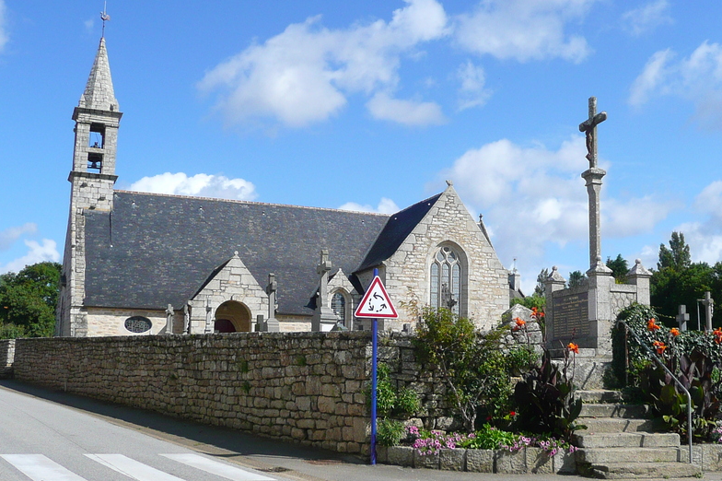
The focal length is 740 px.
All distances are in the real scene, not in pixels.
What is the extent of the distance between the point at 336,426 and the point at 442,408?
164 centimetres

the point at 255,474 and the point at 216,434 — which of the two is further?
the point at 216,434

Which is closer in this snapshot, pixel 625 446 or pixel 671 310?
pixel 625 446

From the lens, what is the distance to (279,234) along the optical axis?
33354mm

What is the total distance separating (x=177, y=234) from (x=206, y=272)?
99.5 inches

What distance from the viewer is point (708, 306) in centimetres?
1601

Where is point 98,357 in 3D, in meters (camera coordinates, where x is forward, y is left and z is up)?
(20.47, 6.93, -3.10)

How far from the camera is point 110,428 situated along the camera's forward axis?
1375 centimetres

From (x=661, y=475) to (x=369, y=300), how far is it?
4492 mm

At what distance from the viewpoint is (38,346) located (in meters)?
26.4

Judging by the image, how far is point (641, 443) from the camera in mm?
10179

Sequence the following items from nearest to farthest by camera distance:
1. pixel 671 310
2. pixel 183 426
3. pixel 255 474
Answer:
pixel 255 474 → pixel 183 426 → pixel 671 310

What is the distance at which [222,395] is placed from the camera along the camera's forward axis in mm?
14231

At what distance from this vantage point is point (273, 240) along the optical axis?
3290 centimetres

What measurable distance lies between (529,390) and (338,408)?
284cm

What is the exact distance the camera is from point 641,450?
387 inches

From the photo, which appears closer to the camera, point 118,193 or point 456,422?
point 456,422

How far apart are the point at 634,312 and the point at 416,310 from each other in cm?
369

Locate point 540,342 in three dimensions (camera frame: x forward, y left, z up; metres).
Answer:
(11.51, -2.82, -1.60)

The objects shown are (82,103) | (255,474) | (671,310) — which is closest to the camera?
(255,474)

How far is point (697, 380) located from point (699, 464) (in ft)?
4.87

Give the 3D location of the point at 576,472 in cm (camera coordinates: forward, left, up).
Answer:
(977, -287, -310)

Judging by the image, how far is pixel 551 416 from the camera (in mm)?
10309
